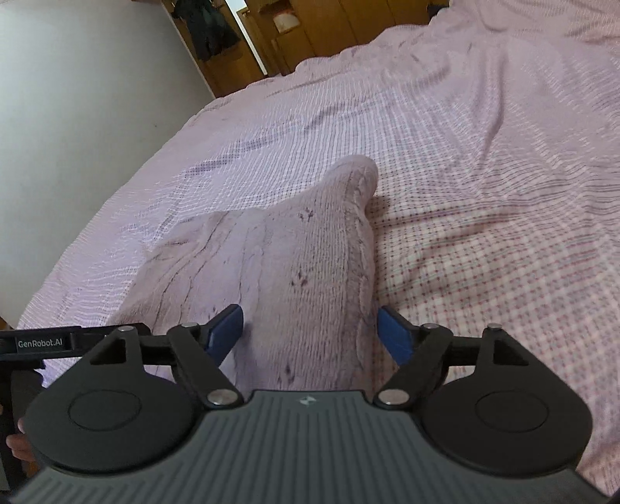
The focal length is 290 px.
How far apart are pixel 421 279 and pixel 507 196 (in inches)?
4.68

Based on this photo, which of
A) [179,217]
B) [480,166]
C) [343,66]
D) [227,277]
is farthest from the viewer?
[343,66]

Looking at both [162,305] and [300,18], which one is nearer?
[162,305]

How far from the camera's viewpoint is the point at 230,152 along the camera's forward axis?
0.593 m

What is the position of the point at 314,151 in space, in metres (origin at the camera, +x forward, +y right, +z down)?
(0.457, 0.009, -0.154)

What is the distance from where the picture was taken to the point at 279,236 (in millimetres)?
191

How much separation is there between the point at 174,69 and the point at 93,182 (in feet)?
5.864

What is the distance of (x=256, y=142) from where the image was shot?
57.3 centimetres

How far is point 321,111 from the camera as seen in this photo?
1.751 ft

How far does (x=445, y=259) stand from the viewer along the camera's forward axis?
0.201 metres

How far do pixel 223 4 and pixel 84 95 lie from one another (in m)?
1.766

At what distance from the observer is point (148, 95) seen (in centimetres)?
218.5

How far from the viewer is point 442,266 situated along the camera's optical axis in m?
0.198

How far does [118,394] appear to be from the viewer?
0.161 ft

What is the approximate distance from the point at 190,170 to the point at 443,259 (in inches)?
23.08

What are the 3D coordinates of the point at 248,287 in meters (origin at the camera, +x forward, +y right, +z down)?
(0.186, -0.039, 0.027)

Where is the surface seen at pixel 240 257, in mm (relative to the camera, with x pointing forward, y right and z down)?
(216, -52, 9)

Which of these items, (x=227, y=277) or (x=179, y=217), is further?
(x=179, y=217)

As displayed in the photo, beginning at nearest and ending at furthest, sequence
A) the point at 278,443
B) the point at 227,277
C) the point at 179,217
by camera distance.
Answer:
the point at 278,443, the point at 227,277, the point at 179,217

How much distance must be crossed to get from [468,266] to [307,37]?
9.525ft

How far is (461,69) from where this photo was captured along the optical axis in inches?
18.99

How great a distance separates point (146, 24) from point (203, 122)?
8.344 feet

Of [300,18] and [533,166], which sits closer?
[533,166]
